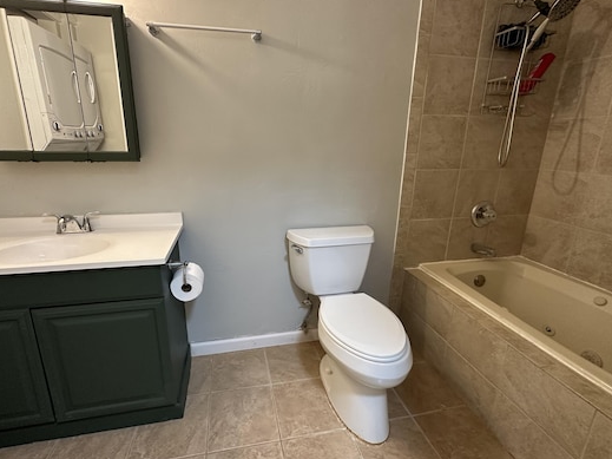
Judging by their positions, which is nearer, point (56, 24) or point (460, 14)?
point (56, 24)

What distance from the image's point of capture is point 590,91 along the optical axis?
64.6 inches

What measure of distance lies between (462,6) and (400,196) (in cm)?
100

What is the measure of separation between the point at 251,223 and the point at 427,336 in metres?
1.19

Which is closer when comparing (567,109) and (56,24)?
(56,24)

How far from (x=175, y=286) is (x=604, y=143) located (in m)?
2.23

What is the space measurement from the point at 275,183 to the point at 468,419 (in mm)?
1446

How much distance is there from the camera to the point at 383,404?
133 cm

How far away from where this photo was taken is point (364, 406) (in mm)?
1321

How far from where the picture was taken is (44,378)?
113 cm

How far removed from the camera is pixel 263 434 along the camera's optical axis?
132 cm

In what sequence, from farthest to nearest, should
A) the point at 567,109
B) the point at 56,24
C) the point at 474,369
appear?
the point at 567,109
the point at 474,369
the point at 56,24

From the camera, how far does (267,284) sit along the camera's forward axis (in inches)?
68.6

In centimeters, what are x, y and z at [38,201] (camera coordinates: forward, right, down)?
(132, -125, -13)

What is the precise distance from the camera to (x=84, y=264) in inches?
40.6

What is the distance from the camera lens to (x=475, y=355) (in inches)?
57.2

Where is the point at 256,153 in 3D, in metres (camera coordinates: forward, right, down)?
(1.50, -0.26, -0.39)

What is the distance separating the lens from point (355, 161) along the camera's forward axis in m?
1.64

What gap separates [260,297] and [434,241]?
1119 millimetres

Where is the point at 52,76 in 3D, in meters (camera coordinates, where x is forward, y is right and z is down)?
(1.17, -1.07, -0.65)

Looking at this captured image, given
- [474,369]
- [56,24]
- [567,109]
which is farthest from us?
[567,109]

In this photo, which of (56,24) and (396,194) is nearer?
(56,24)

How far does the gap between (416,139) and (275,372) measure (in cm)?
150
